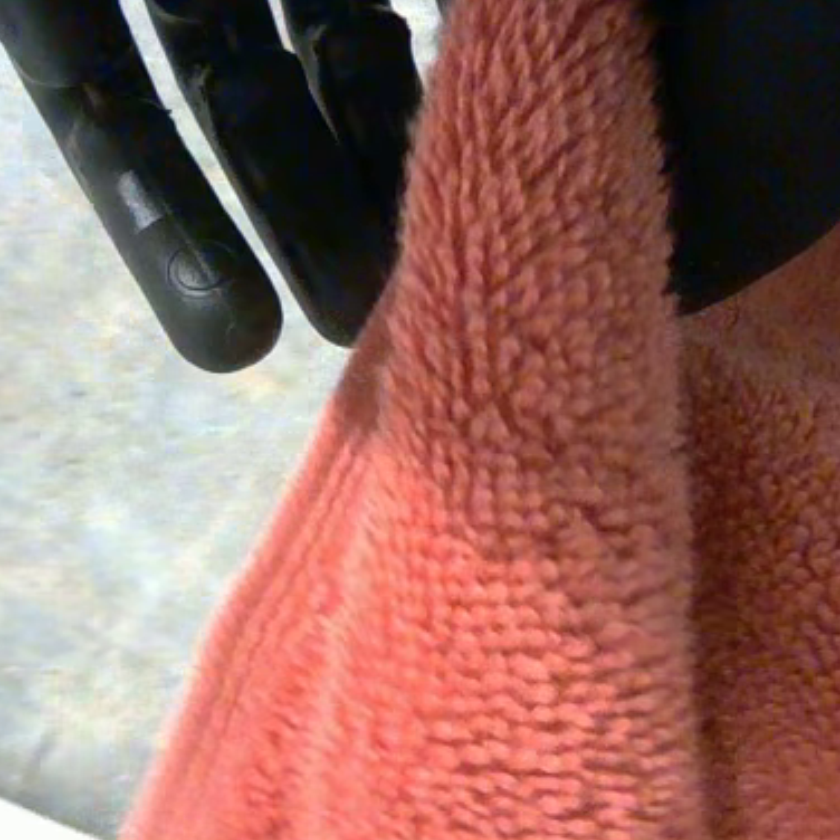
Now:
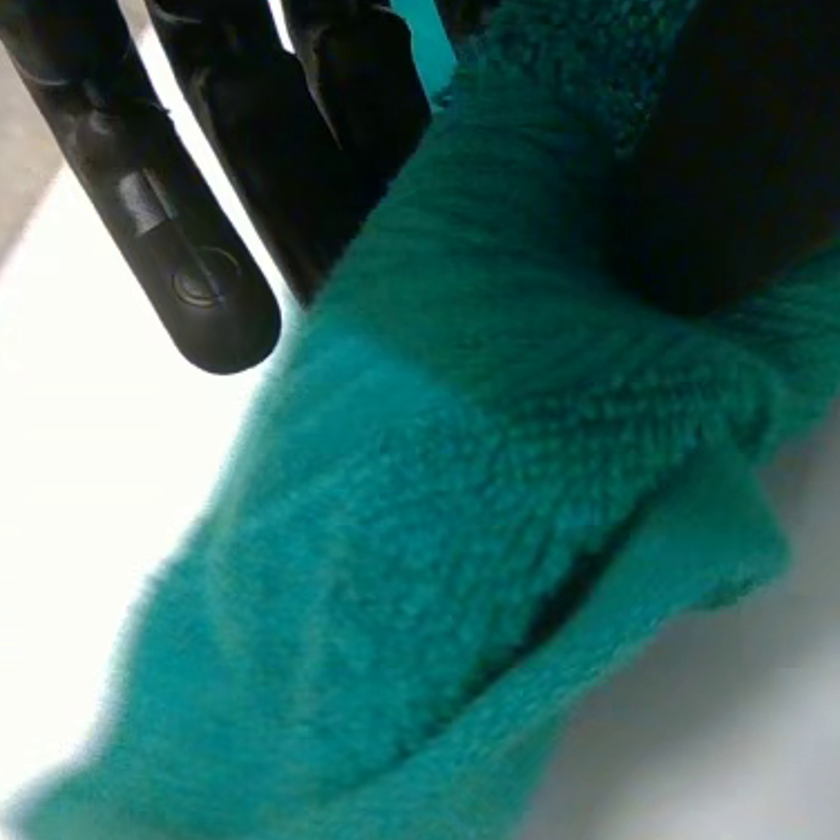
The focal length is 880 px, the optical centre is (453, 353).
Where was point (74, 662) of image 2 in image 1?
out of view
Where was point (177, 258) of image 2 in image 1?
moved
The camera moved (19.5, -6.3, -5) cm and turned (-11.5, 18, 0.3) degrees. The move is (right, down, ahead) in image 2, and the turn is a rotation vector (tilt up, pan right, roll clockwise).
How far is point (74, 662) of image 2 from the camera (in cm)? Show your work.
Match in image 1: out of view, so can't triangulate
Estimated depth ≈ 24.0 cm
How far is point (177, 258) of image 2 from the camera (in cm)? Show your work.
Match in image 1: it moved, so can't triangulate
Estimated depth ≈ 12.1 cm
